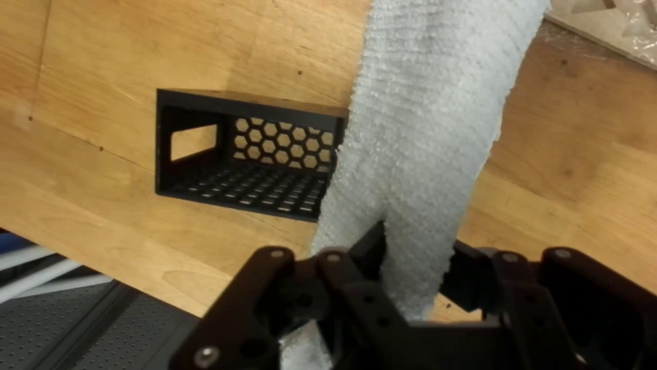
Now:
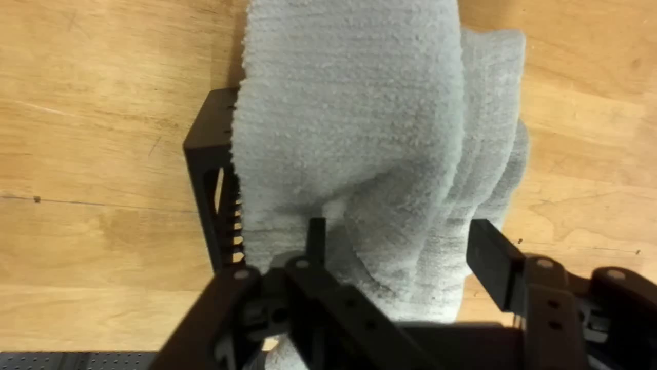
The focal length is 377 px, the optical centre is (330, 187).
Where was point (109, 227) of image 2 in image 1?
[135, 181]
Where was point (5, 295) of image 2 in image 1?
[60, 206]
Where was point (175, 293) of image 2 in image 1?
[162, 246]
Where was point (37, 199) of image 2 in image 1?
[101, 148]
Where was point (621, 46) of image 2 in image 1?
[554, 155]
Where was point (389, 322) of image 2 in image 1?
on the gripper
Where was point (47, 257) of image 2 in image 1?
[93, 189]
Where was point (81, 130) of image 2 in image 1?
[139, 112]
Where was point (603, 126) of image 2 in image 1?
[537, 221]
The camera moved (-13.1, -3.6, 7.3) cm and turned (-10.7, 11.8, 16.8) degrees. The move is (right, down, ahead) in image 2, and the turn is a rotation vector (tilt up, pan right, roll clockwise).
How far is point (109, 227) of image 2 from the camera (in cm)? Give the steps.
In image 1: (135, 181)
Lens distortion: small
Corrected for the turn = (135, 181) rotated by (10.7, -11.8, -16.8) degrees = (19, 183)
Disparity in x = 19 - 109 = -90 px
Pixels from centre = 19 - 330 = -311 px
Depth = (focal length * move right - pixels from centre * move ahead) / disparity = (377 * (-13.1) - (-311) * 7.3) / (-90) = (-4938.7 - (-2270.3)) / (-90) = -2668.4 / (-90) = 29.6 cm
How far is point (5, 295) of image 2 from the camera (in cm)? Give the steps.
In image 1: (60, 206)
Lens distortion: small
Corrected for the turn = (60, 206) rotated by (10.7, -11.8, -16.8) degrees = (-63, 237)
Disparity in x = -63 - 5 = -68 px
Pixels from centre = -63 - 330 = -393 px
Depth = (focal length * move right - pixels from centre * move ahead) / disparity = (377 * (-13.1) - (-393) * 7.3) / (-68) = (-4938.7 - (-2868.9)) / (-68) = -2069.8 / (-68) = 30.4 cm
